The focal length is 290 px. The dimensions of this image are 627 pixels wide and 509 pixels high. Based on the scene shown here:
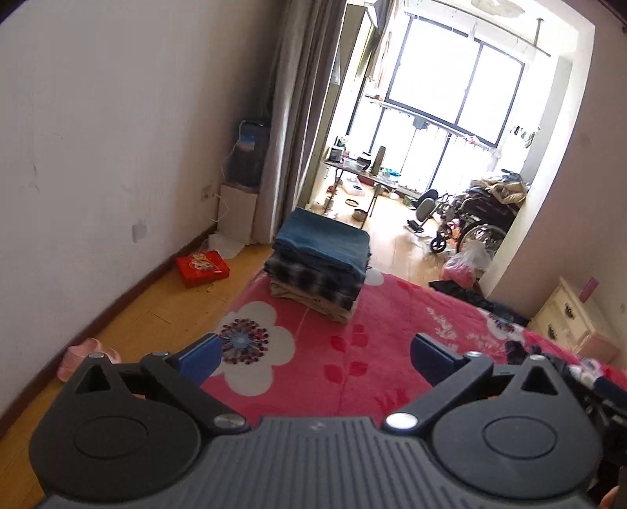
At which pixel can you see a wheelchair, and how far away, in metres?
(476, 221), 2.110 metres

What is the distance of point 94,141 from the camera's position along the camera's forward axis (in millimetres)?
698

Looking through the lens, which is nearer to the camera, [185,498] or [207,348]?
[185,498]

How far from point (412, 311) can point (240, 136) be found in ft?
4.059

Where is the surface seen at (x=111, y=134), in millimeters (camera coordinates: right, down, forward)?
(-700, -472, 753)

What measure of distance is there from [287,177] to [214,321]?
0.958m

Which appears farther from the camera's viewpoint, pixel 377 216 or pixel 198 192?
pixel 377 216

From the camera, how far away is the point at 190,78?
0.971 metres

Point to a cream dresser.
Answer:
[570,319]

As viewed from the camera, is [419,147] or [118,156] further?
[419,147]

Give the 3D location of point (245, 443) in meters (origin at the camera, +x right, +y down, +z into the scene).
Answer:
(-0.015, 0.037, 0.054)

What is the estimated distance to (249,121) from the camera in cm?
139.9

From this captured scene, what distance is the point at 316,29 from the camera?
1204mm

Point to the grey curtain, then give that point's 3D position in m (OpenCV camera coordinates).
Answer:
(292, 118), at (-0.124, -0.847, 1.474)

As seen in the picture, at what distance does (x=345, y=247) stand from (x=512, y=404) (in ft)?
2.533

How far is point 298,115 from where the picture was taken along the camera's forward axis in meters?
1.486

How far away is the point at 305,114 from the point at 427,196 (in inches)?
56.39

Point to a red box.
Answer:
(202,268)

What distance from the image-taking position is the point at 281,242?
0.772 m

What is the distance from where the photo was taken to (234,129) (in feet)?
4.850

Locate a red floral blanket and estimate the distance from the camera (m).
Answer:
[345,376], 0.623 m

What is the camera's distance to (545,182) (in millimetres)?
1386
